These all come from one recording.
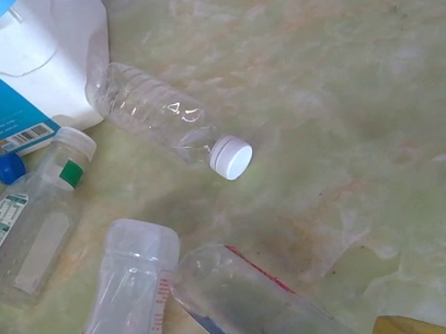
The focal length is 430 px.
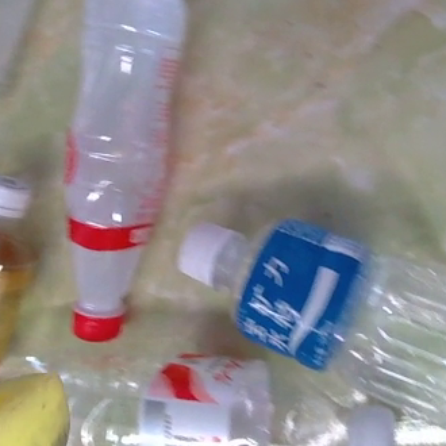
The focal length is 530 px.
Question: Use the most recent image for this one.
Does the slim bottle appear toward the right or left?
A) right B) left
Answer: A

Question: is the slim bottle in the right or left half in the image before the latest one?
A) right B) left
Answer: B

